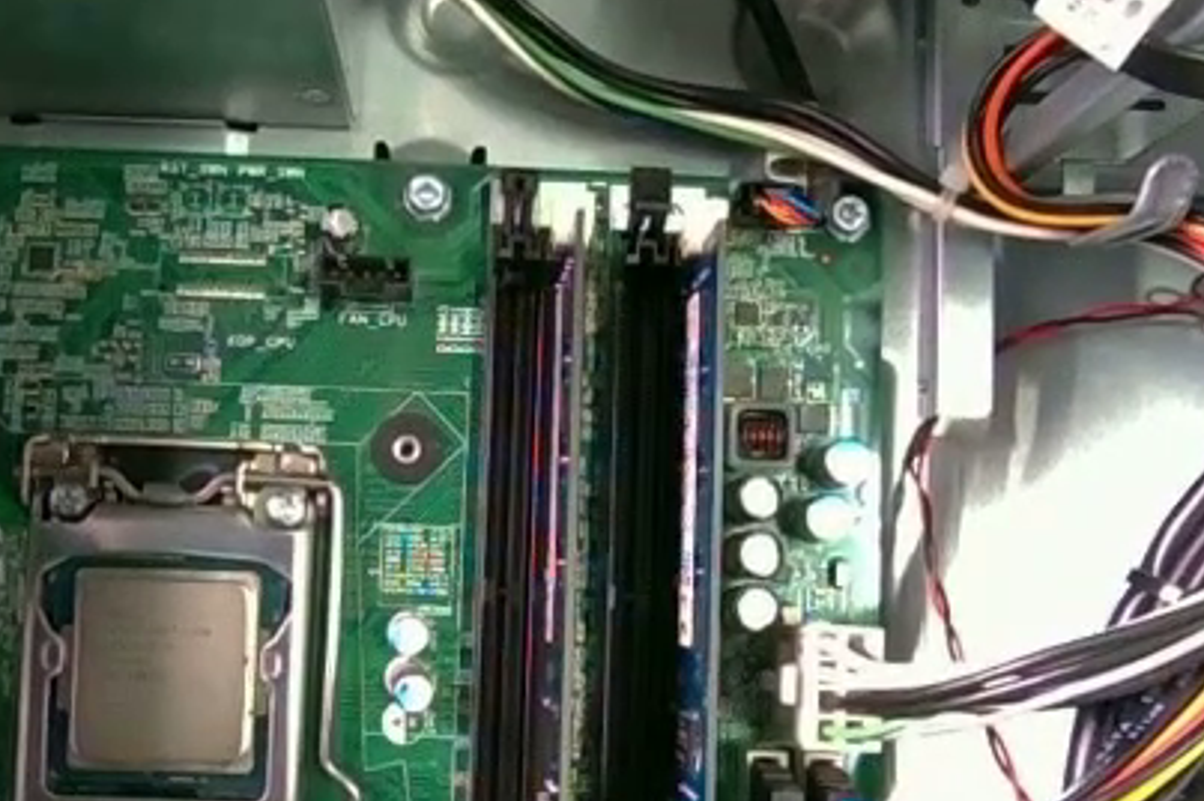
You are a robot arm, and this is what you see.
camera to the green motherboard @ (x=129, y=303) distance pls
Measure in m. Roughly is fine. It's about 0.20 m away.
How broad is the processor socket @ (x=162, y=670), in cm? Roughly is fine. Around 3 cm, I'd say.
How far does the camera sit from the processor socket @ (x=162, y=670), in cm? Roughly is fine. Approximately 19 cm.
